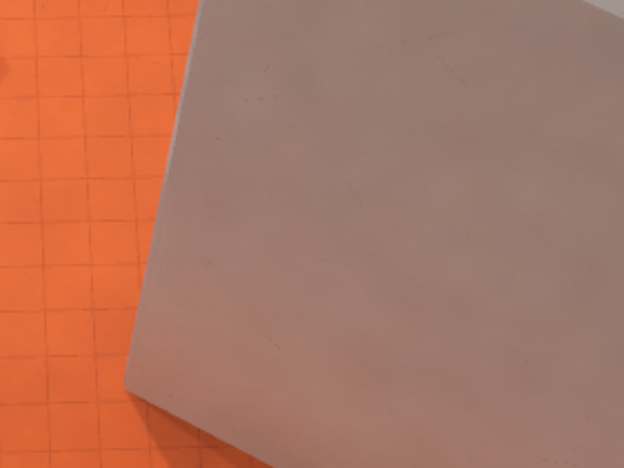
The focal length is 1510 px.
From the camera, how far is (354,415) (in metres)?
0.70

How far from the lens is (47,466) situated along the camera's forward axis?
0.80 meters

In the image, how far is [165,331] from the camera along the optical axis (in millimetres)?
720

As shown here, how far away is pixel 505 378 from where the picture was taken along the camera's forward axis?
23.65 inches

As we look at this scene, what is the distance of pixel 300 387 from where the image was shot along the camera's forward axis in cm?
70.3
